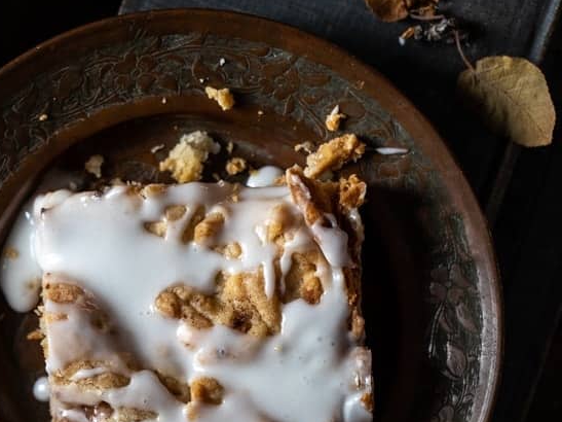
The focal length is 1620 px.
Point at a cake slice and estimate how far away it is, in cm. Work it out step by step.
Pixel: (201, 329)
Edges: (47, 360), (359, 299)
Size in pixels = √((359 - 47)² + (360 - 299)²) = 318 px
Real size ≈ 9.6 cm
Distance from the camera = focal length · real size / size in pixels = 1620 · 9.6 / 318 = 48.9 cm
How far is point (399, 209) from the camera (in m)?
0.502
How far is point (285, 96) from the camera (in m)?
0.505
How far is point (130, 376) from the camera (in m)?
0.490
